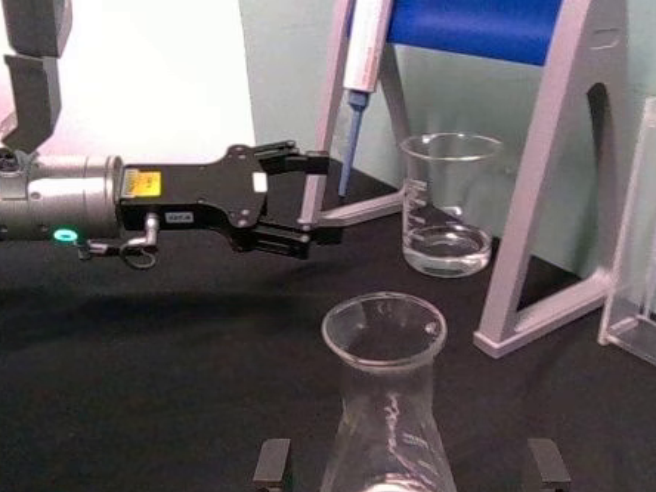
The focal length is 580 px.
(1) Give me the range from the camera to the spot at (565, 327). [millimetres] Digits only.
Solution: 449
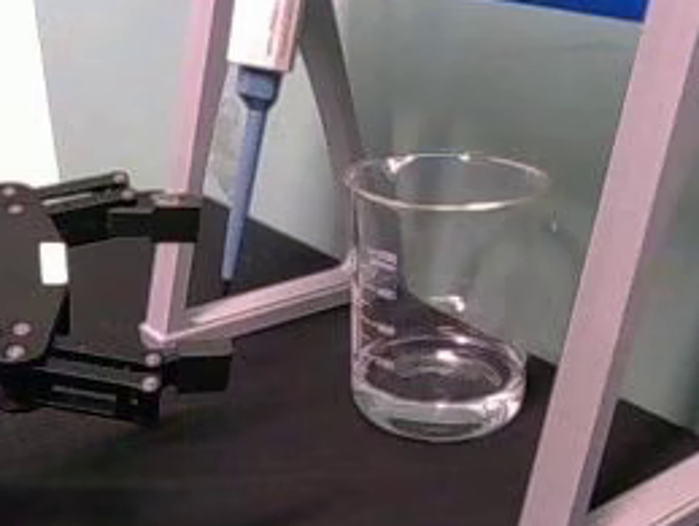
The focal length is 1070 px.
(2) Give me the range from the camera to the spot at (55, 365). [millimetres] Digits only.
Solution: 333
